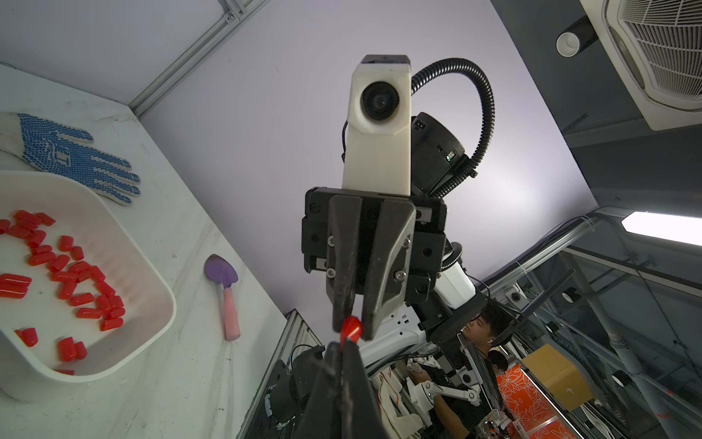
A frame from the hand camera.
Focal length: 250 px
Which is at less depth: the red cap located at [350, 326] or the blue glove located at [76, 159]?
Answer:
the red cap
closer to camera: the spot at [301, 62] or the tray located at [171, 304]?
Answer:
the tray located at [171, 304]
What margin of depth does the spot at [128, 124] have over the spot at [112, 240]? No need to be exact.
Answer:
roughly 26 cm
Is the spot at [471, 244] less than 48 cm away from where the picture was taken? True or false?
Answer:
false
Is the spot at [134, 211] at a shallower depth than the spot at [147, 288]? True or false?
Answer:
false
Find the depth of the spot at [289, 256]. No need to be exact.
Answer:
roughly 78 cm
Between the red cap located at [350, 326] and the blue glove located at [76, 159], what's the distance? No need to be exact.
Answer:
roughly 60 cm
